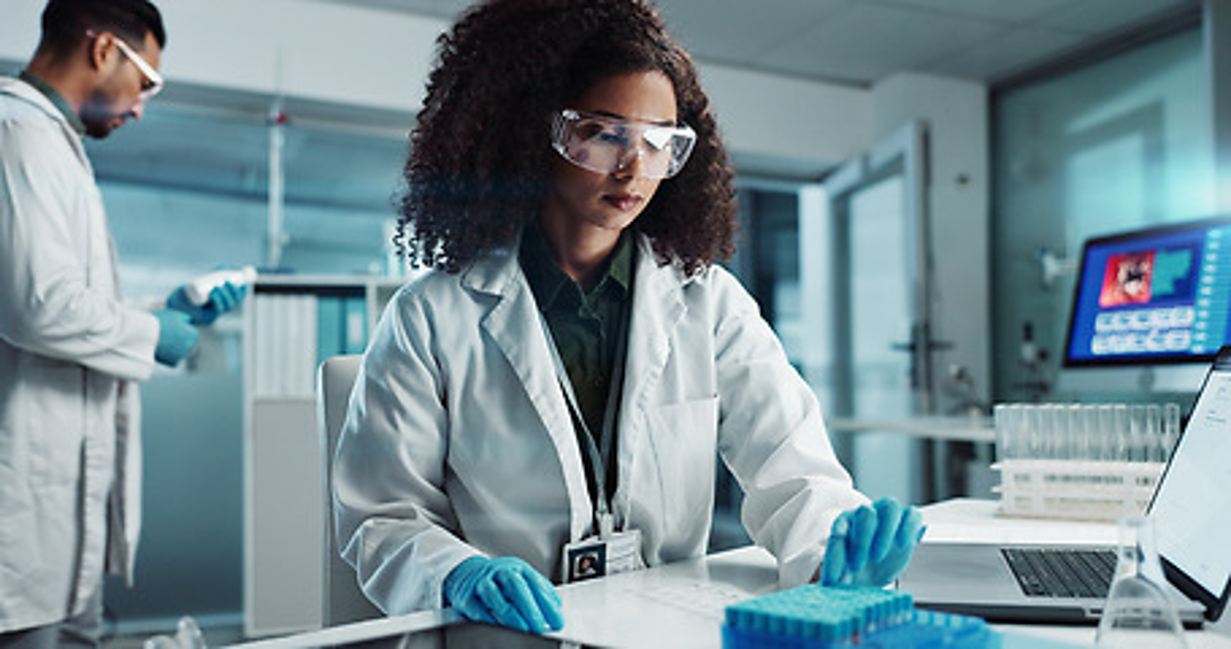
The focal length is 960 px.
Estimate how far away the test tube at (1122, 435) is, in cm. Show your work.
Edge pixels: (1122, 404), (1123, 460)
True size ≈ 8.8 cm
Size in the image = sqrt((1123 - 1122)^2 + (460 - 404)^2) = 56 px
Depth = focal length * true size / size in the image = 960 * 8.8 / 56 = 150.9 cm
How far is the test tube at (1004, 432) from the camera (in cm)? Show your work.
Edge pixels: (1004, 403), (1002, 461)
True size ≈ 9.5 cm
Size in the image = sqrt((1004 - 1002)^2 + (461 - 403)^2) = 58 px
Depth = focal length * true size / size in the image = 960 * 9.5 / 58 = 157.2 cm
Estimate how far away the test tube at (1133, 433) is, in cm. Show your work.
Edge pixels: (1130, 405), (1133, 461)
True size ≈ 8.7 cm
Size in the image = sqrt((1133 - 1130)^2 + (461 - 405)^2) = 56 px
Depth = focal length * true size / size in the image = 960 * 8.7 / 56 = 149.1 cm
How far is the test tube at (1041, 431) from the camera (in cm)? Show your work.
Edge pixels: (1039, 405), (1042, 457)
True size ≈ 8.4 cm
Size in the image = sqrt((1042 - 1039)^2 + (457 - 405)^2) = 52 px
Depth = focal length * true size / size in the image = 960 * 8.4 / 52 = 155.1 cm
